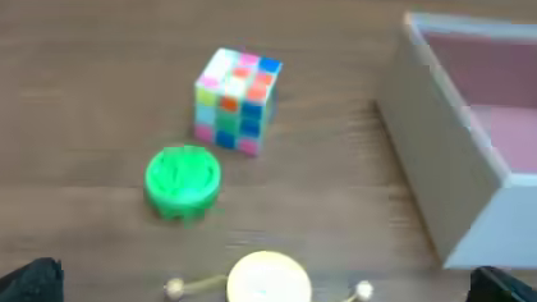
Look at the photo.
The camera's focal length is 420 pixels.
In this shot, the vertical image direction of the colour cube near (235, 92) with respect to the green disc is up.
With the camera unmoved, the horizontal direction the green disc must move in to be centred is right.
